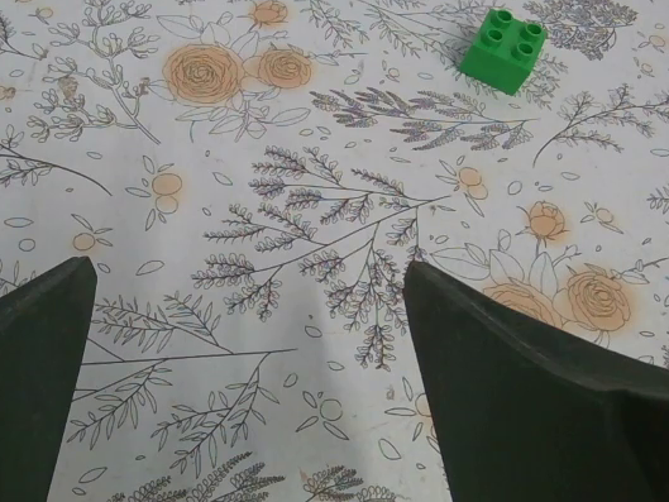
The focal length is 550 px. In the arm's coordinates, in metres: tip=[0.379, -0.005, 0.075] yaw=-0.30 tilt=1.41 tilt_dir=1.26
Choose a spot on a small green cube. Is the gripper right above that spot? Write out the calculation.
Small green cube: pixel (501, 53)
Spot straight below the gripper: (240, 341)
Gap right in the picture ≈ 0.125 m
Gap up in the picture ≈ 0.140 m
Picture right, in the arm's axes = (cos(yaw), sin(yaw)) = (cos(-0.30), sin(-0.30)) = (0.955, -0.296)
Picture up, in the arm's axes = (-sin(yaw), cos(yaw)) = (0.296, 0.955)
Move = gap right × picture right + gap up × picture up = 0.125 × (0.955, -0.296) + 0.140 × (0.296, 0.955) = (0.161, 0.097) m
Target = tip + move = (0.379, -0.005) + (0.161, 0.097) = (0.540, 0.092) m
Length of the move = √(0.161² + 0.097²) = 0.188 m
Lined up (within 0.02 m)? 0.188 ≥ 0.02, so no
